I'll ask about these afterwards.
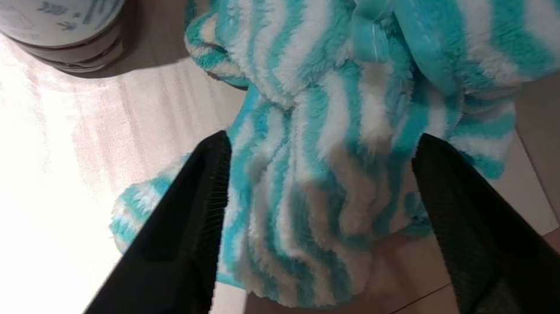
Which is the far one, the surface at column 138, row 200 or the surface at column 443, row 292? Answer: The surface at column 443, row 292.
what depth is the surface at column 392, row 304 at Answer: I'd say 21.1cm.
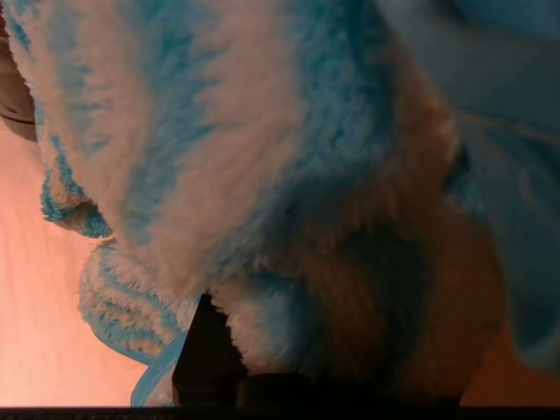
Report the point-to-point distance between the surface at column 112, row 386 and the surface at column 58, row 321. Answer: Around 6.0cm.
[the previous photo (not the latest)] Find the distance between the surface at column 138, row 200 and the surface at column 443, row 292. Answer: Best guess: 17.4cm.
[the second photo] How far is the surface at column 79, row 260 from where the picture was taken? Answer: Its depth is about 27.0cm.
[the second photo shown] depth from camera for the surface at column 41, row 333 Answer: About 24.6cm.
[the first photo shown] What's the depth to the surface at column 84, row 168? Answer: Roughly 20.5cm.
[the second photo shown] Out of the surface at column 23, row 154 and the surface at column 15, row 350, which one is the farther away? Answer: the surface at column 23, row 154
